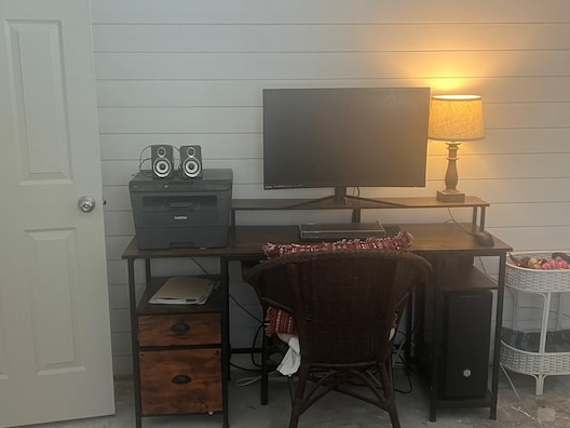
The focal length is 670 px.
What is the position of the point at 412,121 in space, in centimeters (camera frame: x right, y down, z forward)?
(55, -40, 287)

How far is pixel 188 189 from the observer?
103 inches

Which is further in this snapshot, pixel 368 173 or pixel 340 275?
pixel 368 173

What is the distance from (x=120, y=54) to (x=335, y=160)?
1031 mm

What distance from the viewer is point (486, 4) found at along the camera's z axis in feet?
9.76

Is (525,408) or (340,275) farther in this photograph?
(525,408)

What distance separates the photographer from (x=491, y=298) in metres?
2.68

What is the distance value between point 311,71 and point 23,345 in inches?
65.5

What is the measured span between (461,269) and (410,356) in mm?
544

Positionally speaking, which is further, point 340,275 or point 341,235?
point 341,235

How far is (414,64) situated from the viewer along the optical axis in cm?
300

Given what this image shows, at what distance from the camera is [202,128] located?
2.99 meters

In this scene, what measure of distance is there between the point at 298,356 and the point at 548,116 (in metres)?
1.65

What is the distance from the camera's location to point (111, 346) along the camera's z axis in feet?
9.81

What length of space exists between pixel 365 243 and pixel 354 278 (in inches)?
8.2

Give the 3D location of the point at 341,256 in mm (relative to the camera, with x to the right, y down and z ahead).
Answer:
(185, 139, 2191)

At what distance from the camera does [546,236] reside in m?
3.22

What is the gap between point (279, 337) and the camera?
258cm

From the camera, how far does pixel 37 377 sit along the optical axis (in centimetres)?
274

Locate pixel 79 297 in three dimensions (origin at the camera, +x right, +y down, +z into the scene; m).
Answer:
(-0.83, 0.34, 2.71)

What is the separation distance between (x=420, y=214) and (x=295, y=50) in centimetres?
96
